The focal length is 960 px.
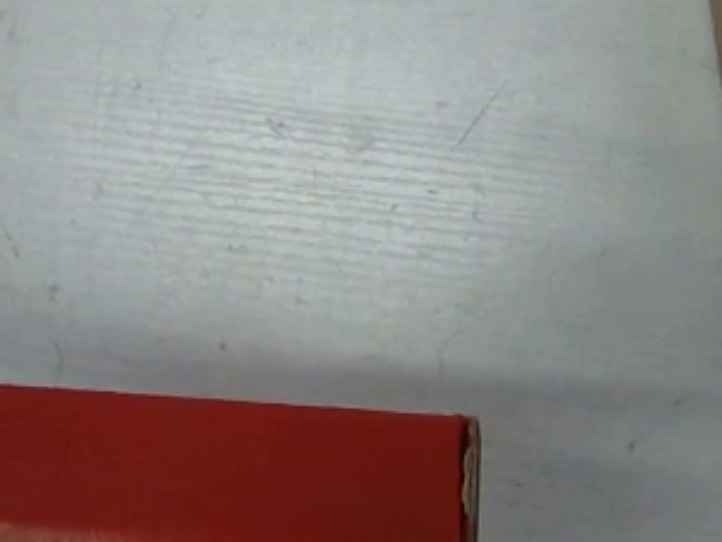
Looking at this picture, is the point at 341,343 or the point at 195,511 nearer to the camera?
the point at 195,511

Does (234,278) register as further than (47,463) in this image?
Yes

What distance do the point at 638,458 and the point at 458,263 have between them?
73mm

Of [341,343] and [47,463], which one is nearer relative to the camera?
[47,463]

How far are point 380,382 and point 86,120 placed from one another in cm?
11.7

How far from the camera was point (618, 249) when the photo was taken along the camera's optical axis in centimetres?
26.4

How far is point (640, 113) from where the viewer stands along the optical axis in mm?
262

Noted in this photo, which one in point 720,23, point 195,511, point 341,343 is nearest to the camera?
point 195,511

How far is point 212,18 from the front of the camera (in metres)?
0.281

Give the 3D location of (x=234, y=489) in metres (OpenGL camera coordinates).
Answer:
(-0.014, -0.024, -0.113)

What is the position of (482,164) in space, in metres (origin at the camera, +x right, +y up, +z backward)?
(0.035, 0.031, -0.270)

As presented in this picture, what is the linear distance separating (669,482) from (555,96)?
0.112m

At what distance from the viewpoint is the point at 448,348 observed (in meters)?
0.273

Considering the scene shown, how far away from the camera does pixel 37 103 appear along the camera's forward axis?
0.291m

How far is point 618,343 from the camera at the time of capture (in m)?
0.265

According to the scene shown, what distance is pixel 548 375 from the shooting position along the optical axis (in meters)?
0.268

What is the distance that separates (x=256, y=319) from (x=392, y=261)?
0.043 m

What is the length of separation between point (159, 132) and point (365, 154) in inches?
2.44

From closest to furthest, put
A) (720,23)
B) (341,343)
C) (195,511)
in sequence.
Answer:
1. (195,511)
2. (720,23)
3. (341,343)

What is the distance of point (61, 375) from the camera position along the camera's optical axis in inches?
11.48

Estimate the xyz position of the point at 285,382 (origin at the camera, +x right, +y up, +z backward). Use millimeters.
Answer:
(-21, -31, -281)

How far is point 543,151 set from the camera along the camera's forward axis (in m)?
0.267

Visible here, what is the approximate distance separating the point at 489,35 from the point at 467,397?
4.05 inches
